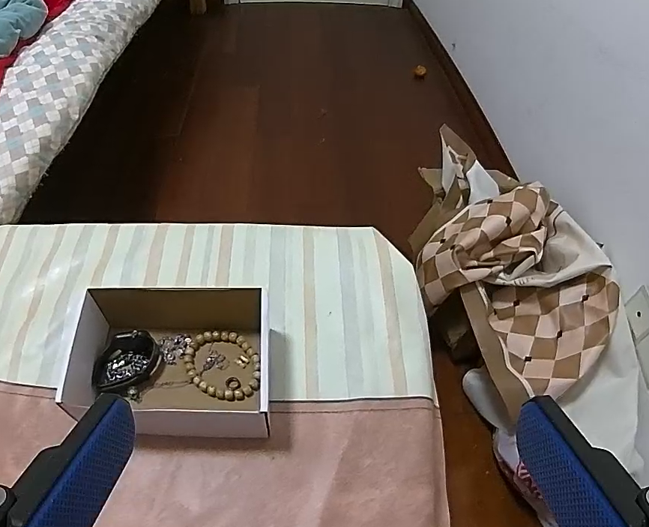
pixel x=463, y=498 compared to pixel x=6, y=411, nearer ... pixel x=6, y=411
pixel x=284, y=5 distance to camera ... 2074 millimetres
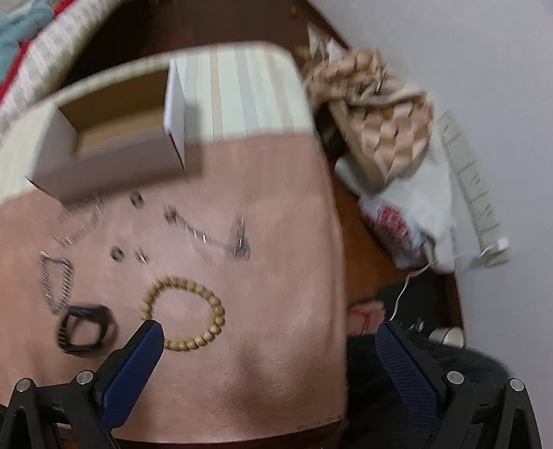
pixel x=310, y=399 compared to pixel x=178, y=153, nearer ... pixel x=310, y=399
pixel x=149, y=254 distance to camera ... 226 millimetres
